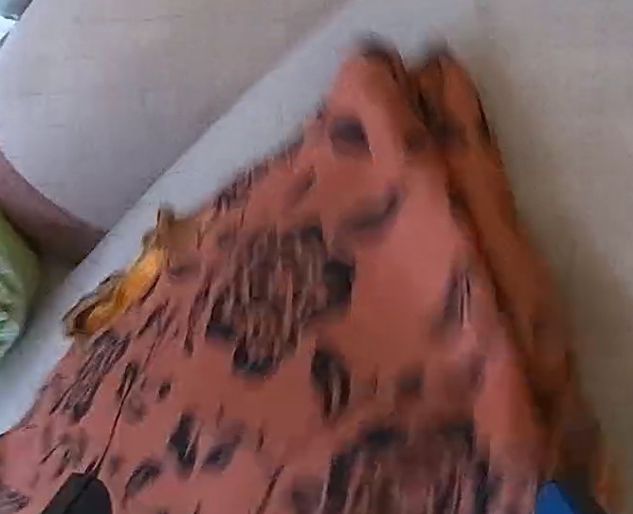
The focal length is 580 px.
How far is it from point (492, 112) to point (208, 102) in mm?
316

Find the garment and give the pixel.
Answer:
(307, 384)

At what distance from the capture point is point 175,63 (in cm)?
49.1

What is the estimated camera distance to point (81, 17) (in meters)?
0.490

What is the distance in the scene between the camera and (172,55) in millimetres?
488

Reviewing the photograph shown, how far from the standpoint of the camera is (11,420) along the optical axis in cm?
51.5

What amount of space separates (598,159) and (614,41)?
65 mm

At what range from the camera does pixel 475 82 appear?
26.5 centimetres

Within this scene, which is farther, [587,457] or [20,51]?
[20,51]

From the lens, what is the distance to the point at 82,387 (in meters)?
0.375

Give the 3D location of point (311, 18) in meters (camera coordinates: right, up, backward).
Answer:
(-0.004, 0.194, -0.448)

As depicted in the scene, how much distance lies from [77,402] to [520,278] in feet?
1.033

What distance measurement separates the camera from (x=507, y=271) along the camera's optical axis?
0.177 m

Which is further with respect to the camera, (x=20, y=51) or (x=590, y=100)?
(x=20, y=51)

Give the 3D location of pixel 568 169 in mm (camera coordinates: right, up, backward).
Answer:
(94, 34, -204)

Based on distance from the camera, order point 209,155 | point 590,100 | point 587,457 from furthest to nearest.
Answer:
point 209,155, point 590,100, point 587,457

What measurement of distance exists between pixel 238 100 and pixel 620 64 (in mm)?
350

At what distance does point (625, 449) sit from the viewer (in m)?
0.142
